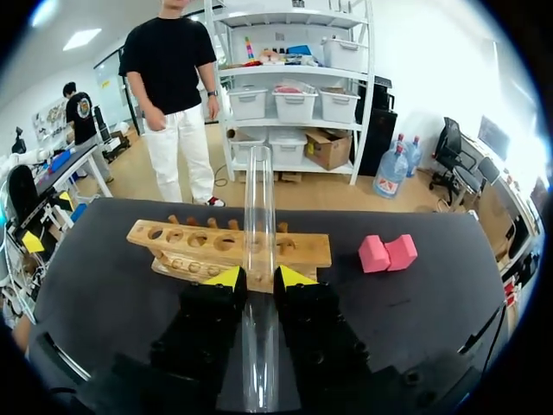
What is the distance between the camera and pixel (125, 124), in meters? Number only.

2.722

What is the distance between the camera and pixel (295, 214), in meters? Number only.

0.317

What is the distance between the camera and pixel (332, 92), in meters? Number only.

1.102

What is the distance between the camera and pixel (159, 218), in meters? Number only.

0.320

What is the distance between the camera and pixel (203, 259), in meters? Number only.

0.231

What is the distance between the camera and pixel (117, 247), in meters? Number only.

0.262

